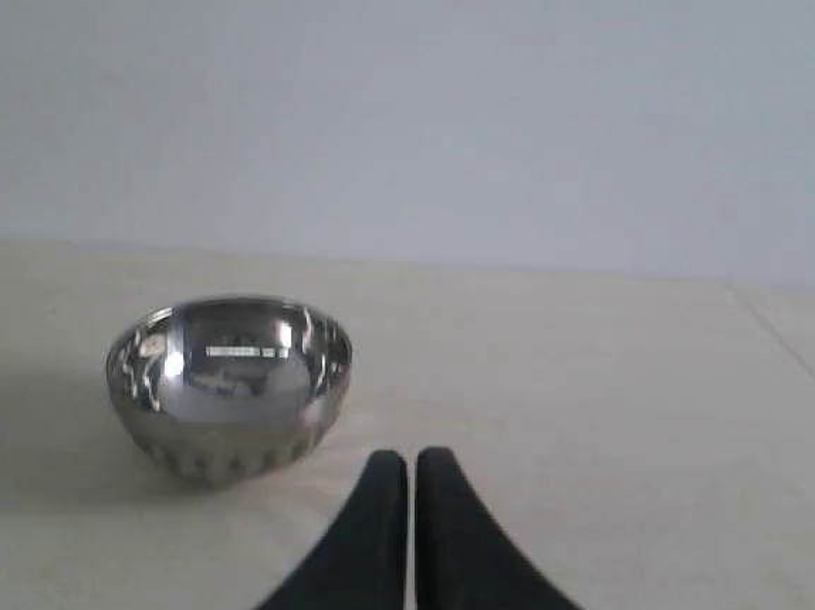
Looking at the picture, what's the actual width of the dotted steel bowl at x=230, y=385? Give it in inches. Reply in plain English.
The estimated width of the dotted steel bowl at x=230, y=385 is 4.8 in.
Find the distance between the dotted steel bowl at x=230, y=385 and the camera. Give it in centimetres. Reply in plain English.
The range from the camera to the dotted steel bowl at x=230, y=385 is 45.7 cm.
